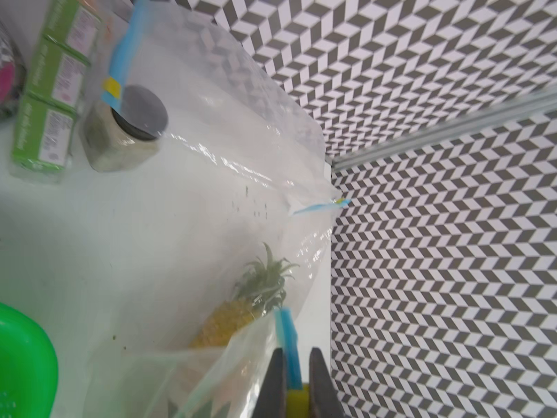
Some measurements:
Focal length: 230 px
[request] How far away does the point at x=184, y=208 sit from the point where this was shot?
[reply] 35.8 cm.
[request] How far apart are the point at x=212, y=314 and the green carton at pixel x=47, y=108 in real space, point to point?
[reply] 27.0 cm.
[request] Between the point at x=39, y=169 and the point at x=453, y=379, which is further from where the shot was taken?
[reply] The point at x=453, y=379.
